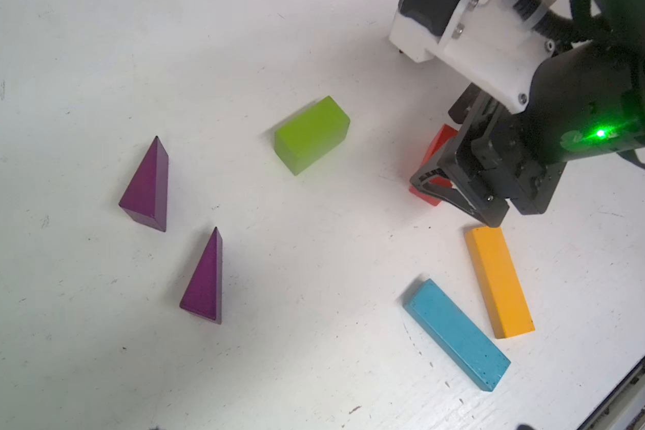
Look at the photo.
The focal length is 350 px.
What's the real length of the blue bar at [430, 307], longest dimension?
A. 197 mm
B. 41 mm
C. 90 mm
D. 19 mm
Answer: C
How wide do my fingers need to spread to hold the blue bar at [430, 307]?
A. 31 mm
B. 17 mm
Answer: A
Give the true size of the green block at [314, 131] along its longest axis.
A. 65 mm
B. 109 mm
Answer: A
